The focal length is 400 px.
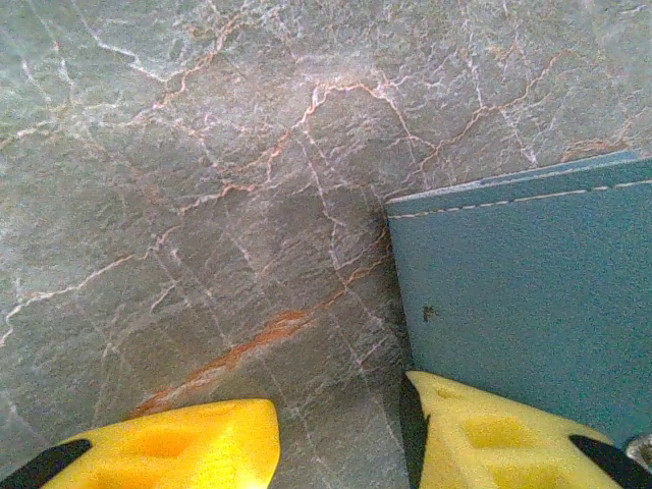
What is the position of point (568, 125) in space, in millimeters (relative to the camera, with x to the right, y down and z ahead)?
(70, -34, 113)

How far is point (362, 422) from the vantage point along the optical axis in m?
0.100

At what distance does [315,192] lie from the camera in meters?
0.089

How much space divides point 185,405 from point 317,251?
4.2cm

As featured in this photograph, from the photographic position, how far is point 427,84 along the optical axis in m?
0.095

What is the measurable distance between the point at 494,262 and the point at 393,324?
3.4 centimetres

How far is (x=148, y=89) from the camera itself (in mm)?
75

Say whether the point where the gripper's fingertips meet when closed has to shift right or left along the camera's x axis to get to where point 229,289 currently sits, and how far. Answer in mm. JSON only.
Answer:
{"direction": "left", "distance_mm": 20}

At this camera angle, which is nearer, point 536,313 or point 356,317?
point 536,313

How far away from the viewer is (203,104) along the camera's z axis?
0.078m

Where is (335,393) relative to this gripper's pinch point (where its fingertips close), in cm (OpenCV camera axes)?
(0.2, 0.1, 0.3)

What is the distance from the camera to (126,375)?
7.9 cm

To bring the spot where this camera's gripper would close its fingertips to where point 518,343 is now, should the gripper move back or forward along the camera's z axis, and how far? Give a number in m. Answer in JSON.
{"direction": "back", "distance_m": 0.019}

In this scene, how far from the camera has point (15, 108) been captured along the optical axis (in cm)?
6.8

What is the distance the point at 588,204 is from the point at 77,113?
89mm

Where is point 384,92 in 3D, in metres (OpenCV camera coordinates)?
(0.015, -0.035, 0.092)

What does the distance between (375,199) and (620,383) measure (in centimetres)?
5.8

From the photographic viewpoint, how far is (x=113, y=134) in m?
0.074

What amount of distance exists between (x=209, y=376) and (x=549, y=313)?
68 mm

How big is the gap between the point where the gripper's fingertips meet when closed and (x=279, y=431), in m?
0.014

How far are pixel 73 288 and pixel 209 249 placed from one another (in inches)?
1.01

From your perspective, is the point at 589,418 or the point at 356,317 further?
the point at 356,317

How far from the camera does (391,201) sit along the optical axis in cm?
8.9

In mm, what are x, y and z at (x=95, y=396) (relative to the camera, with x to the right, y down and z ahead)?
(-44, 30, 77)
